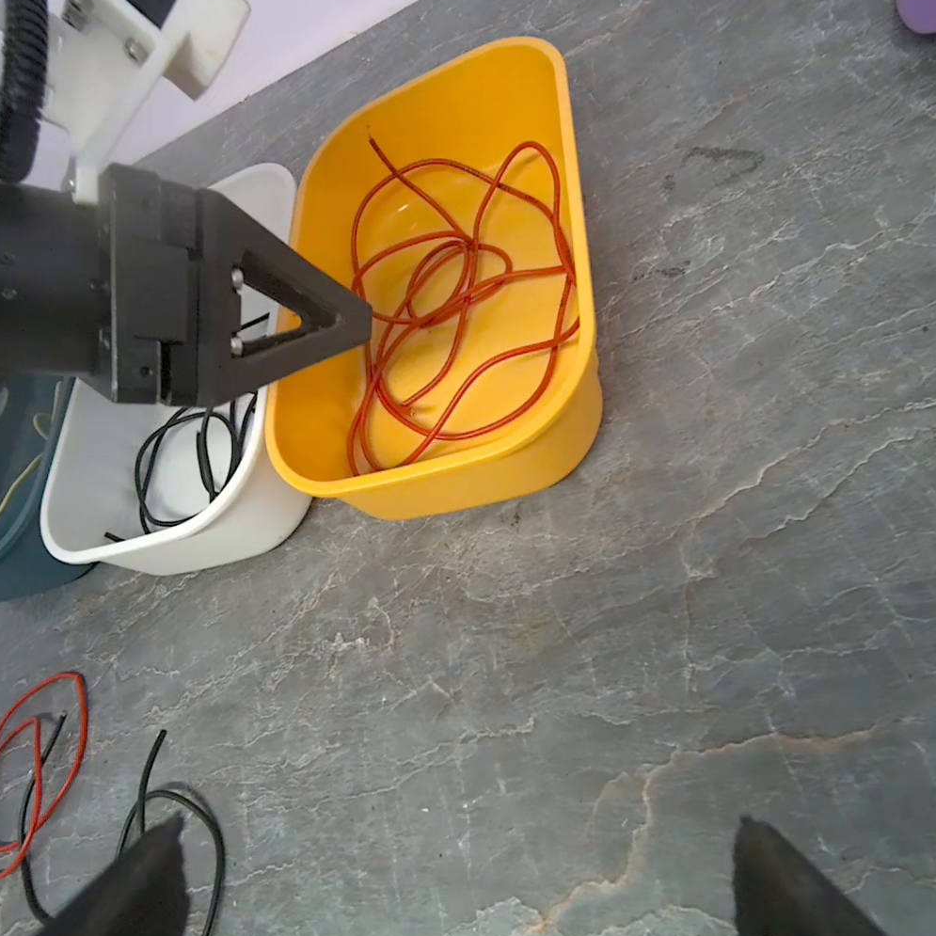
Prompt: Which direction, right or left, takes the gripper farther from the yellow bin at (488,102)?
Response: left

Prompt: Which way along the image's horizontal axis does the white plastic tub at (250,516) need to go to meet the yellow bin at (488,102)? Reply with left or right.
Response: right

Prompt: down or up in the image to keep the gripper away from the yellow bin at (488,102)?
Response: down

